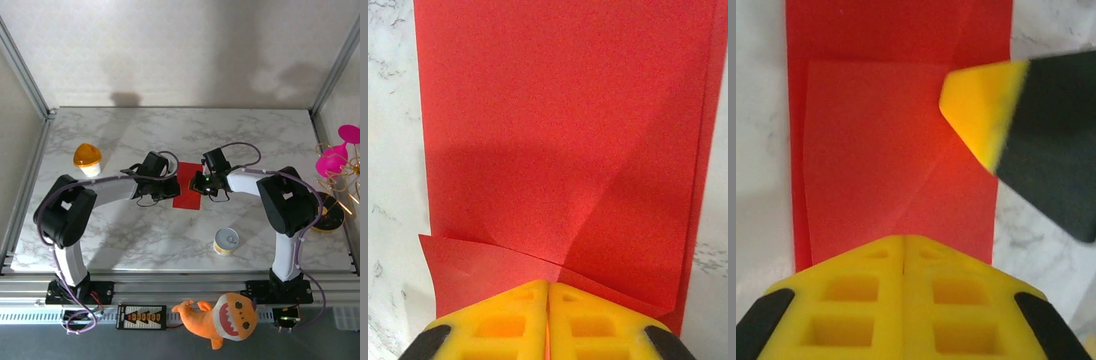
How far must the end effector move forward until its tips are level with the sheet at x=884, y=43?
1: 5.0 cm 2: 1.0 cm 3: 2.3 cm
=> 1
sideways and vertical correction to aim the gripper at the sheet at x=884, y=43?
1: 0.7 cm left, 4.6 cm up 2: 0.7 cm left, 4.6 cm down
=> 1
